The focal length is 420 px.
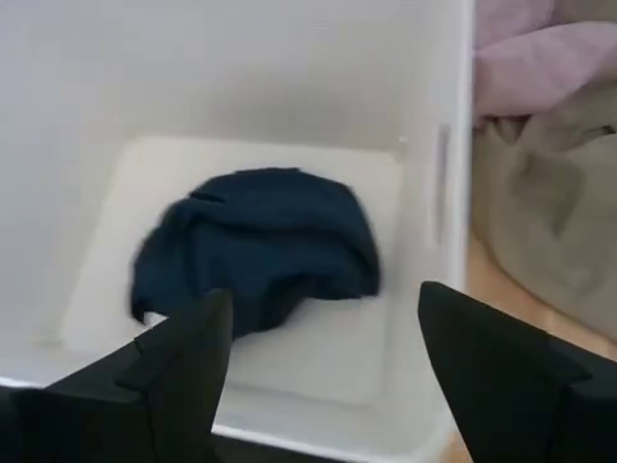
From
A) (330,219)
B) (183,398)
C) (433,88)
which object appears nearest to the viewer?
(183,398)

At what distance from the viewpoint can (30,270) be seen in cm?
38.6

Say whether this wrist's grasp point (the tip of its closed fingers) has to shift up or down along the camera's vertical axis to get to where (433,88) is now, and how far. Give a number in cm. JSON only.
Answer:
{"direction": "up", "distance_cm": 11.7}

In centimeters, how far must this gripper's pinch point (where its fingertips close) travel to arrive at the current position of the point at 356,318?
29.6

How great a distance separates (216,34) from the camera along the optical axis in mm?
357

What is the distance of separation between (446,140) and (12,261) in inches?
14.99

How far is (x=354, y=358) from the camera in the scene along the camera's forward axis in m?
0.383

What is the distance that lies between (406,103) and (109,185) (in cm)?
34.1

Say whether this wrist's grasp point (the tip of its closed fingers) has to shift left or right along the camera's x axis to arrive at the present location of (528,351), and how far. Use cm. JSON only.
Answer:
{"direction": "right", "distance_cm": 3.1}

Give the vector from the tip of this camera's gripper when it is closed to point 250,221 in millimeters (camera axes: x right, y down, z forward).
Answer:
(-58, -29, 261)

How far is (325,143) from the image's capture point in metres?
0.453

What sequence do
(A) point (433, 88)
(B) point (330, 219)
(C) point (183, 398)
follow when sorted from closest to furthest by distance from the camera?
(C) point (183, 398) < (A) point (433, 88) < (B) point (330, 219)

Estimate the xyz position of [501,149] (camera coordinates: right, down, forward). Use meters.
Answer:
(0.178, -0.075, 0.392)

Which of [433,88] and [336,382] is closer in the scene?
[433,88]

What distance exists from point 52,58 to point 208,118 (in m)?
0.157

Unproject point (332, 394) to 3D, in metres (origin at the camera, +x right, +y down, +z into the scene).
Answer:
(0.021, 0.145, 0.371)

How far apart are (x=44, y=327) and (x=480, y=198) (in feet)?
1.474

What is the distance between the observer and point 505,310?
388mm

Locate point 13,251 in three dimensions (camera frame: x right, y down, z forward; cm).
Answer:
(-27.1, 1.8, 36.7)

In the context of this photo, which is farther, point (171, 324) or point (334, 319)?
point (334, 319)

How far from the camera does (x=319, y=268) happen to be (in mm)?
360

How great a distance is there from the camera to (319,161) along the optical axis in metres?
0.457

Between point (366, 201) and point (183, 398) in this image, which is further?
point (366, 201)

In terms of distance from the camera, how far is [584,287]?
0.381 meters

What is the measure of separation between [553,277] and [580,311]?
36 mm

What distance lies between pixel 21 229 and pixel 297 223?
0.844 ft

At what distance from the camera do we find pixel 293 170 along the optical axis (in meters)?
0.414
